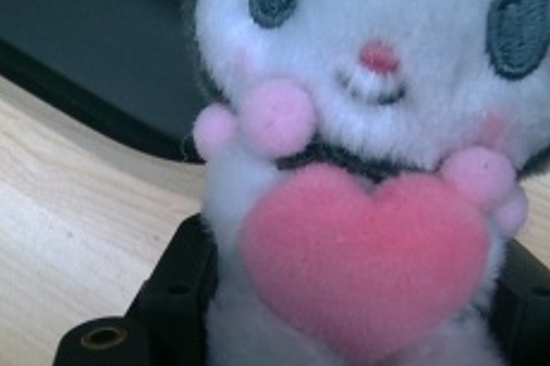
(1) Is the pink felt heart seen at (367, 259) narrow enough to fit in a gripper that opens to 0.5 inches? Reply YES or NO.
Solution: NO
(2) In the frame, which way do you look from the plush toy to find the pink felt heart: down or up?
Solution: down
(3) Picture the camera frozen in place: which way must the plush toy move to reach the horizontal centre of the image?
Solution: left
